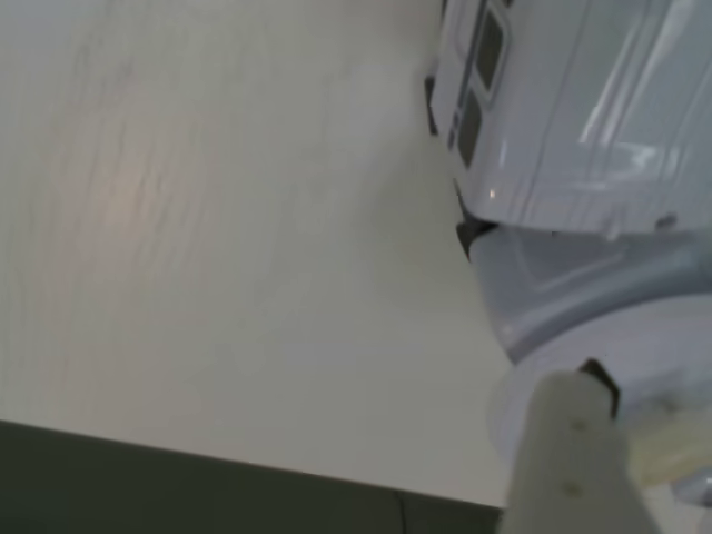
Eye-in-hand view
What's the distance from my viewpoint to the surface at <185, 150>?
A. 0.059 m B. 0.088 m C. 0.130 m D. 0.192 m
D.
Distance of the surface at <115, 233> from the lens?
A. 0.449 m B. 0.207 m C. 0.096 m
B.
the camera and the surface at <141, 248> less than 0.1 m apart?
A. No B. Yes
A.
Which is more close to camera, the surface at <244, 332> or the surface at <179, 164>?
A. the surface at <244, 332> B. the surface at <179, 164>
B.
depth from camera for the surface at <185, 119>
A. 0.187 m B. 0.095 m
A.
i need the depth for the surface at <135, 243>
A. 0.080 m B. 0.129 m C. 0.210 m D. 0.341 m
C.
